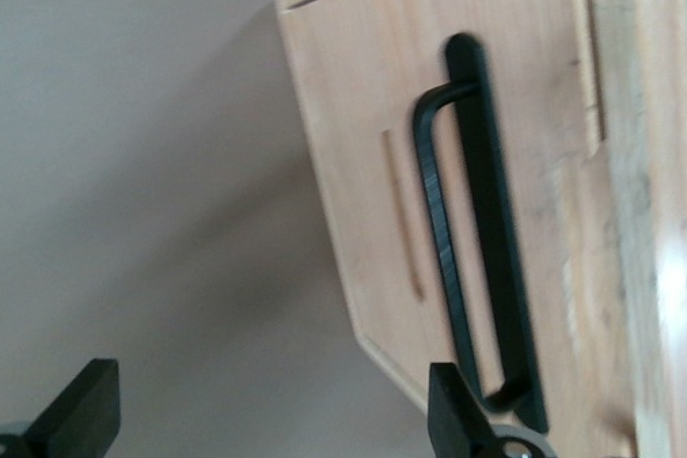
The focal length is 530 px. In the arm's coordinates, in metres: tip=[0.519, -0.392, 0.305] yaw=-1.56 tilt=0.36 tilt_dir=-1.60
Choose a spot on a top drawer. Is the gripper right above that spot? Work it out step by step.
Top drawer: at (360, 114)
Going straight down, the gripper lands at: (165, 178)
Gap right in the picture ~ 0.117 m
Gap up in the picture ~ 0.056 m
Picture right, in the arm's axes = (cos(yaw), sin(yaw)) = (cos(-1.56), sin(-1.56)) = (0.011, -1.000)
Picture up, in the arm's axes = (-sin(yaw), cos(yaw)) = (1.000, 0.011)
Move = gap right * picture right + gap up * picture up = 0.117 * (0.011, -1.000) + 0.056 * (1.000, 0.011) = (0.057, -0.116) m
New position = tip + move = (0.519, -0.392) + (0.057, -0.116) = (0.576, -0.508) m
Length of the move = sqrt(0.057**2 + (-0.116)**2) = 0.129 m
Lined up (within 0.02 m)? 0.129 >= 0.02, so no
